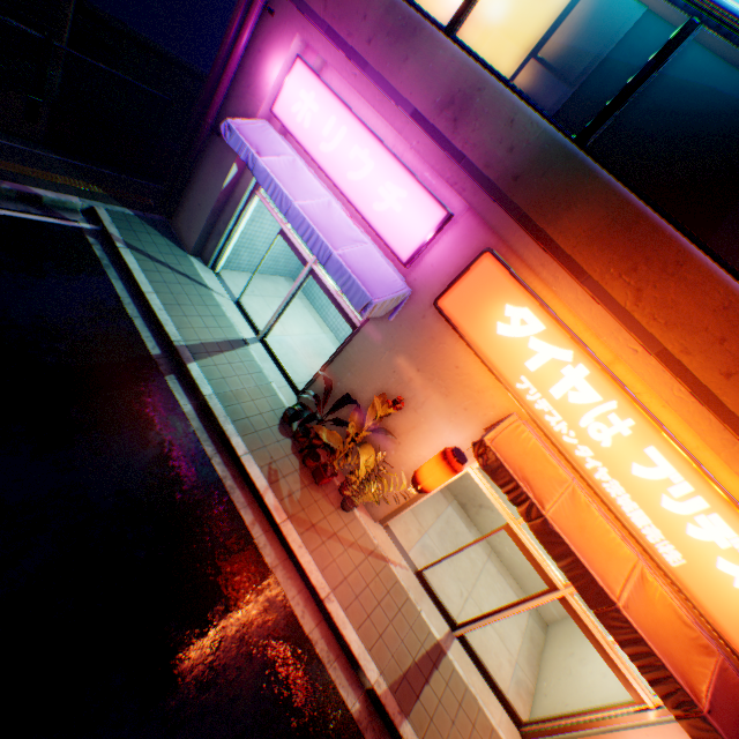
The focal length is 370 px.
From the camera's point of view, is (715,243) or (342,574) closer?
(715,243)

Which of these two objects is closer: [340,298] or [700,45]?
[700,45]

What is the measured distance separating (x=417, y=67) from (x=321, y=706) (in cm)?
955

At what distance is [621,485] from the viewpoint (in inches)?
199

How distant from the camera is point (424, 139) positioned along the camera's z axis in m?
5.86

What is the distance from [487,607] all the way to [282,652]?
4934 millimetres

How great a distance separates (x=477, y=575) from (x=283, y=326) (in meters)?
7.87

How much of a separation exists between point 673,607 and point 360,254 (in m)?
6.96

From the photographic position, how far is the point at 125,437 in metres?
5.83

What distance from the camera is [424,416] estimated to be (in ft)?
22.2

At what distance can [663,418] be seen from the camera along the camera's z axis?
5070 millimetres

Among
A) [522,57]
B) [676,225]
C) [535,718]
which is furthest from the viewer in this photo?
[535,718]

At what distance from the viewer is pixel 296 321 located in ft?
35.1

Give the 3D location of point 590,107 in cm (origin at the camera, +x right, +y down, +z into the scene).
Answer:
(311, -368, 520)

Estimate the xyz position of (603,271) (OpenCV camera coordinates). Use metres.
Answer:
(3.04, -1.27, 4.80)

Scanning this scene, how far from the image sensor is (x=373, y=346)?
718 cm

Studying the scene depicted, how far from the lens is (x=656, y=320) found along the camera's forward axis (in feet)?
15.0

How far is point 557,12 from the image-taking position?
525 centimetres

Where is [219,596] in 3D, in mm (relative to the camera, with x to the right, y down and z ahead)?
(-2121, 3219, 5242)

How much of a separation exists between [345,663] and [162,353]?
248 inches

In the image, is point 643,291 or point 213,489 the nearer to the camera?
point 643,291

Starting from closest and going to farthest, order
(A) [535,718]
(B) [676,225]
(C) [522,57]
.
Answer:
(B) [676,225]
(C) [522,57]
(A) [535,718]

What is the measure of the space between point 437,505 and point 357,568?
10.7 ft
